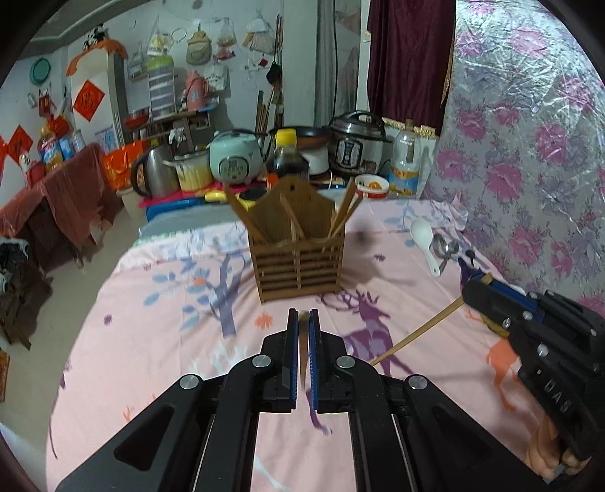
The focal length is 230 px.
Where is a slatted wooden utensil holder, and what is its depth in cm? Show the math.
Position in the image: (290, 265)
Endpoints: (288, 176), (304, 295)
Apparent size = sqrt((304 - 288)^2 + (295 - 176)^2) = 120 px
Actual size ≈ 20.1 cm
Distance from the camera = focal length * actual size / apparent size = 230 * 20.1 / 120 = 38.5 cm
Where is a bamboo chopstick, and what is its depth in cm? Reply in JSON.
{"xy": [458, 303], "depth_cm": 12.9}
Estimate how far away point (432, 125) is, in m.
0.569
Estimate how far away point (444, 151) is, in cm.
59.5
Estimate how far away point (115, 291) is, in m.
0.401
